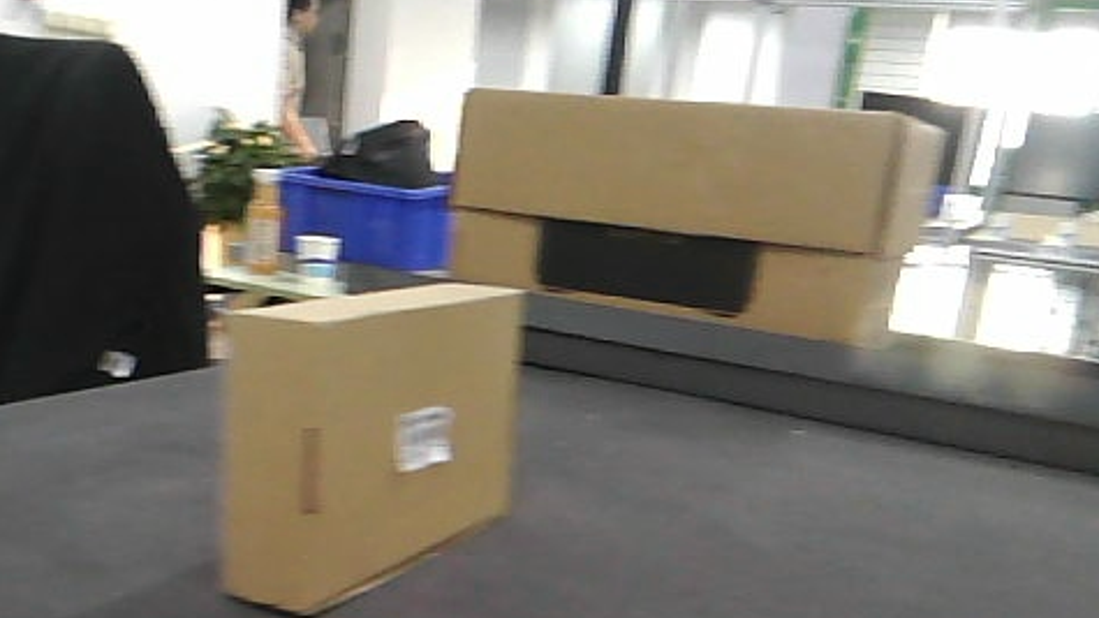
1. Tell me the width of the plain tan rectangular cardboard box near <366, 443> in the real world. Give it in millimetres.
Somewhere near 153 millimetres.
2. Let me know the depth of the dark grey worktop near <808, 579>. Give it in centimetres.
Estimated at 67.7 centimetres.
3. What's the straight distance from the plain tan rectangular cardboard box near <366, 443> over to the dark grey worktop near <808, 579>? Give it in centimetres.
About 28.9 centimetres, straight-line.
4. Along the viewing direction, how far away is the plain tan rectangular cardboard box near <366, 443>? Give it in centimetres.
It's about 56.4 centimetres away.
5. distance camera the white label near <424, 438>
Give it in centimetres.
It's about 61.0 centimetres away.
